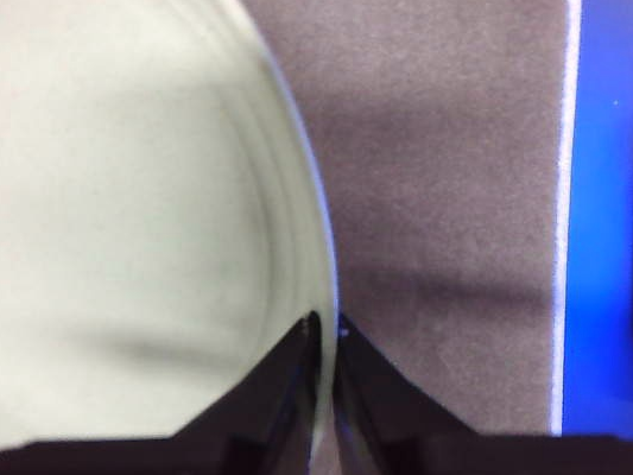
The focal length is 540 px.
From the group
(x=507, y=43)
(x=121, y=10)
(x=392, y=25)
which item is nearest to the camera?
(x=121, y=10)

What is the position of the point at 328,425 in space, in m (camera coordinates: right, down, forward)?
(0.006, 0.089, 0.258)

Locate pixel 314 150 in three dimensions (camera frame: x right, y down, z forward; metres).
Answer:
(-0.001, -0.043, 0.266)

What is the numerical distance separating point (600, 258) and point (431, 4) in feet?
2.773

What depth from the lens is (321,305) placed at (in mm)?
161

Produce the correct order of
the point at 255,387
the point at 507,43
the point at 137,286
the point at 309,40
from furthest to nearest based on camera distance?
the point at 309,40
the point at 507,43
the point at 137,286
the point at 255,387

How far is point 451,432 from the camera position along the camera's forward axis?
0.080 metres

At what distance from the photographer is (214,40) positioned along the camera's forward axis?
0.519 feet

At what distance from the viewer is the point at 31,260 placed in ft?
0.615

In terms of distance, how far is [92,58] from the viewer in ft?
0.536

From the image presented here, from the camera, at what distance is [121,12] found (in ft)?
0.520

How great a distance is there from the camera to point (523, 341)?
8.77 inches

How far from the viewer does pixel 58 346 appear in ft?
0.633

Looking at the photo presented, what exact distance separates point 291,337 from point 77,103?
106 millimetres

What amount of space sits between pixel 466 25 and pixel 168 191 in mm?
148

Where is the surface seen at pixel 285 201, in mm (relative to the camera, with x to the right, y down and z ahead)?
(-10, -11, 167)

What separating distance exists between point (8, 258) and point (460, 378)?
0.602ft

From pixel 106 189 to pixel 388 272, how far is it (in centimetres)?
13.0

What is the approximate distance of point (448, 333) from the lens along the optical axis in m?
0.237

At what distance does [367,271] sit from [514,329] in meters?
0.069

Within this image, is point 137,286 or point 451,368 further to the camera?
point 451,368

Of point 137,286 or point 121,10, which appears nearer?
point 121,10

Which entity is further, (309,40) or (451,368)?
(309,40)
